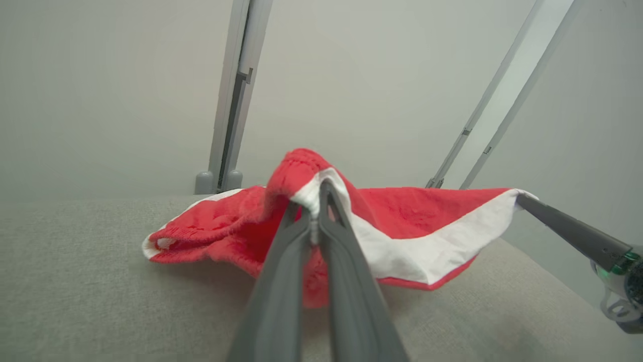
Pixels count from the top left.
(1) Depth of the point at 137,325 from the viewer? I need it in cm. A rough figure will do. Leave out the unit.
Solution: 17
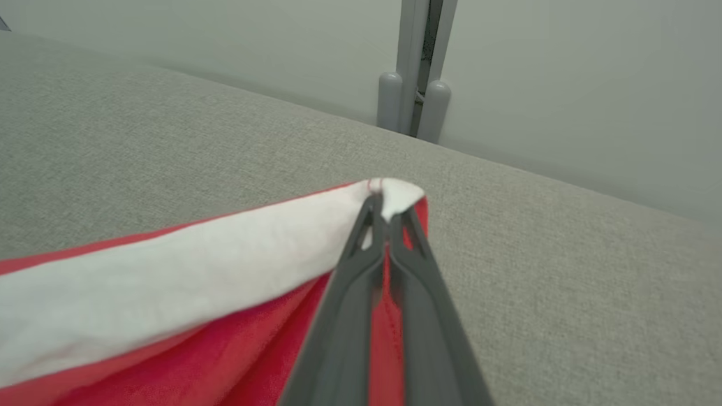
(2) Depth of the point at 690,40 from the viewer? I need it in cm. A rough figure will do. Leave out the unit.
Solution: 34
